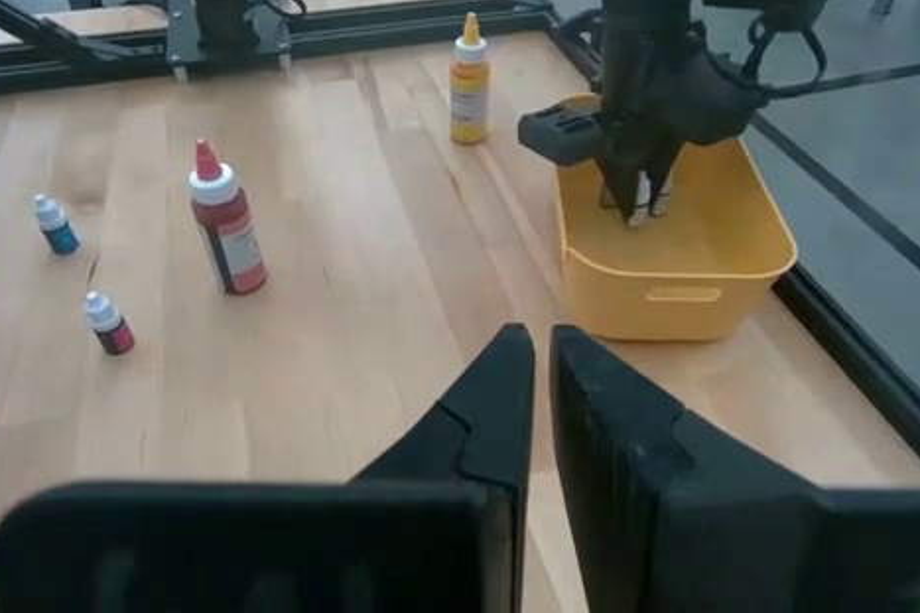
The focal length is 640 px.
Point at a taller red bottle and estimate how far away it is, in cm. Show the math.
Pixel: (219, 202)
Edges: (199, 224), (250, 207)
Apparent size = sqrt((250 - 199)**2 + (224 - 207)**2) = 54 px
True size ~ 3.4 cm
Distance from the camera = focal length * true size / apparent size = 640 * 3.4 / 54 = 40.3 cm
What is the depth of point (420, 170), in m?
0.58
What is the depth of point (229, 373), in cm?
41.2
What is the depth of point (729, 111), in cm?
38.8
